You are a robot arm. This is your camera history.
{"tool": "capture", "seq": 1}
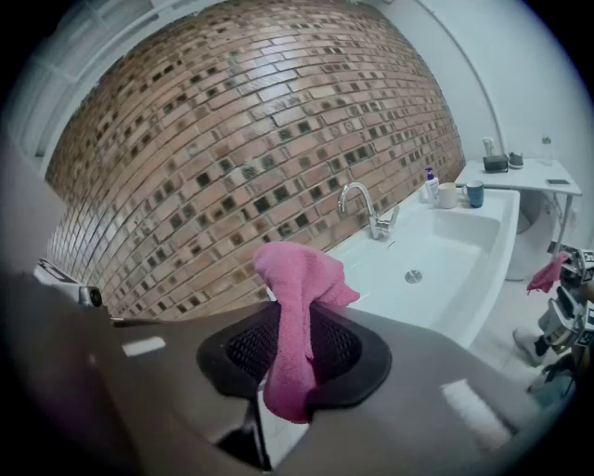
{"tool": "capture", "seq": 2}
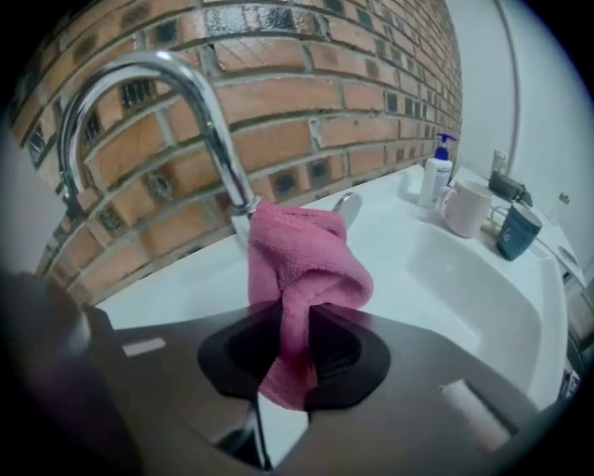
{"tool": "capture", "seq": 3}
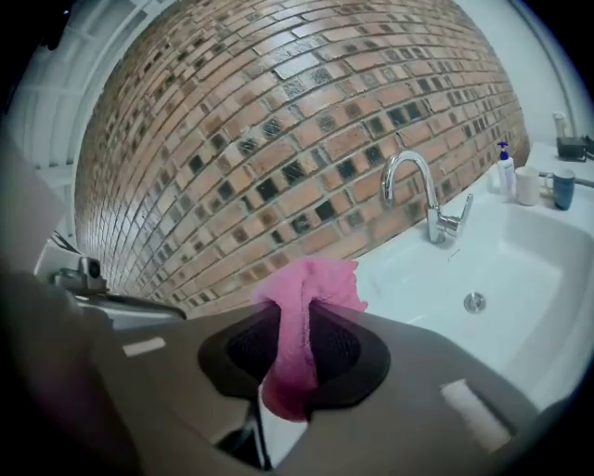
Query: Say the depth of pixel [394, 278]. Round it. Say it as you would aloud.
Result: twenty-nine centimetres
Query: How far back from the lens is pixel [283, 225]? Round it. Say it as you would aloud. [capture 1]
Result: forty-nine centimetres
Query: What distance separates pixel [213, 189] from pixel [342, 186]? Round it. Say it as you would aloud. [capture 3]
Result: thirty-four centimetres
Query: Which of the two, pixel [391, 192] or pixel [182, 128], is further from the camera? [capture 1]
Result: pixel [391, 192]
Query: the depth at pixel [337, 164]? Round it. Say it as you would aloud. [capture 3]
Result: thirty centimetres
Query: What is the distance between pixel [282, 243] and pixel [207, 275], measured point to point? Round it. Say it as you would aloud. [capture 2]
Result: fifteen centimetres
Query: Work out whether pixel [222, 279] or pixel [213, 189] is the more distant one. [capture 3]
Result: pixel [222, 279]
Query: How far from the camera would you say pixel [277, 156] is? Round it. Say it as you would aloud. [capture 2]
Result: seventeen centimetres
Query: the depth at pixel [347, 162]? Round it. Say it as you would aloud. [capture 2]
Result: twenty-three centimetres
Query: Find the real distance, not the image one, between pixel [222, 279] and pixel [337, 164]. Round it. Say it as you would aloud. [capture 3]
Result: forty-nine centimetres
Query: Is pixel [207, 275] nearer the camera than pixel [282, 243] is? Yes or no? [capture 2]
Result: no
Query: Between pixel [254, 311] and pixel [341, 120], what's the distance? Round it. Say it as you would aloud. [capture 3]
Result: thirty-nine centimetres
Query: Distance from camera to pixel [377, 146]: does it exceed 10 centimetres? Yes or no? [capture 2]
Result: yes
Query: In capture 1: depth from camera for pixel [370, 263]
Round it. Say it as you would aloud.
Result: forty-four centimetres
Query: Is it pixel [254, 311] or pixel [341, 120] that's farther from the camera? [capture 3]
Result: pixel [341, 120]
